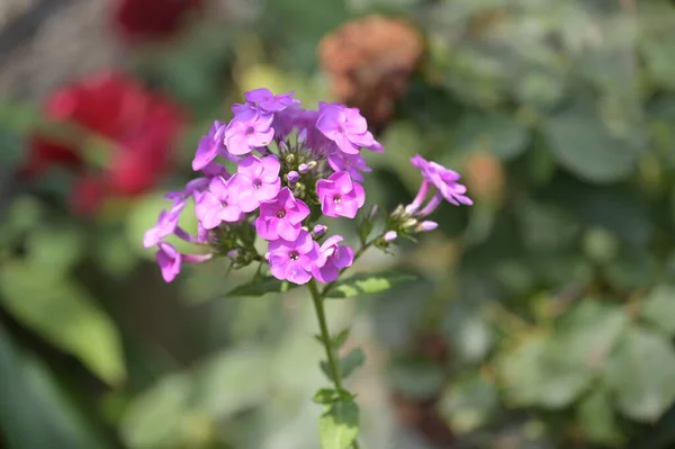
Okay, and how long is the flower cluster seen at (286, 190)? In cm, please. Round it. Answer in a sentence.
The true length of the flower cluster seen at (286, 190), not its pixel size, is 12 centimetres.
If I'm looking through this camera, how far away is the purple flower seen at (442, 180)? In cm, please. Round it. Answer in a sentence.
The estimated depth of the purple flower seen at (442, 180) from the camera is 50 centimetres.
Which object, the purple flower seen at (442, 180) or the green leaf seen at (590, 146), has the longer longest side? Answer in a sentence.
Regardless of how they appear in the image, the bigger of the purple flower seen at (442, 180) and the green leaf seen at (590, 146) is the green leaf.
From this vantage point, how far off is the flower cluster seen at (286, 190)? In cm, please. Round it. Answer in a sentence.
The estimated depth of the flower cluster seen at (286, 190) from the camera is 47 centimetres.
